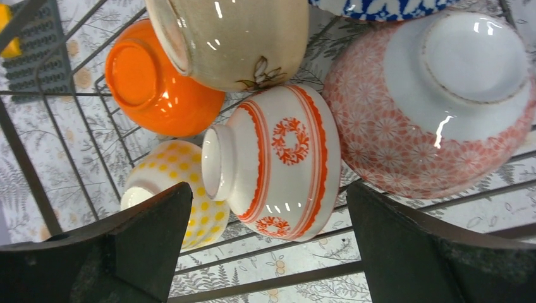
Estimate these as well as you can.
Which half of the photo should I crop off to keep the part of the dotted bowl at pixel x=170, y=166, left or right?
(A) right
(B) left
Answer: A
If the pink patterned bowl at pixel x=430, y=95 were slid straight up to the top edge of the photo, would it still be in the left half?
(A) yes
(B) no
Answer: B
